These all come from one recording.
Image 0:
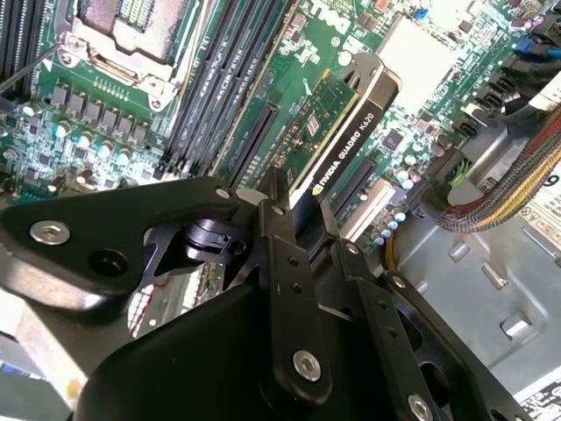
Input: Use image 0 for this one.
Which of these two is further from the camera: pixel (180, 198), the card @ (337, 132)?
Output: The card @ (337, 132)
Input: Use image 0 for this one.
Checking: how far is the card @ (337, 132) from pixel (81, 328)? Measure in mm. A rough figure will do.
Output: 101 mm
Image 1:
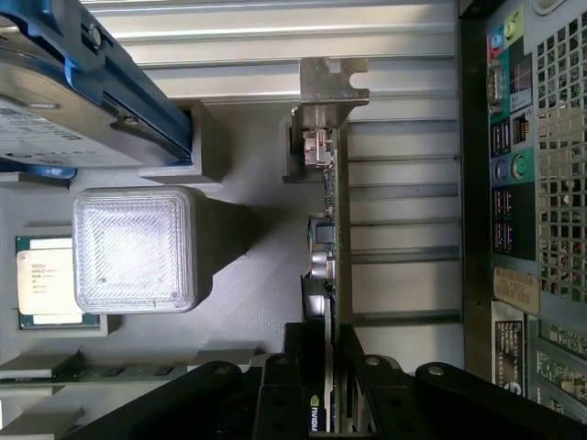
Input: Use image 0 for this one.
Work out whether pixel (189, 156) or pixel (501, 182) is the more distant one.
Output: Pixel (189, 156)
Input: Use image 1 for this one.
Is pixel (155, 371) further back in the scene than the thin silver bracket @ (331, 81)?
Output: Yes
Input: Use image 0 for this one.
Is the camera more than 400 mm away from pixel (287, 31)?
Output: No
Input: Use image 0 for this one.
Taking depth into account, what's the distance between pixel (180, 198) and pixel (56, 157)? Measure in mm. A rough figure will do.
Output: 197 mm
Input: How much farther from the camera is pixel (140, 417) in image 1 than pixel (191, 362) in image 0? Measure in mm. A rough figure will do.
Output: 24 mm
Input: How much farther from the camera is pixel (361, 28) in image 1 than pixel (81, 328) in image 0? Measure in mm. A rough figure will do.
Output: 157 mm
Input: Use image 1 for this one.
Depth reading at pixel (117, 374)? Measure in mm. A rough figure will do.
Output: 210 mm
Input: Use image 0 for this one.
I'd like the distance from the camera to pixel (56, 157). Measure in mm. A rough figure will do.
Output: 241 mm
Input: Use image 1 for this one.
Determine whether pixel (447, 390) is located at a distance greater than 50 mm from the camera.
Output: Yes
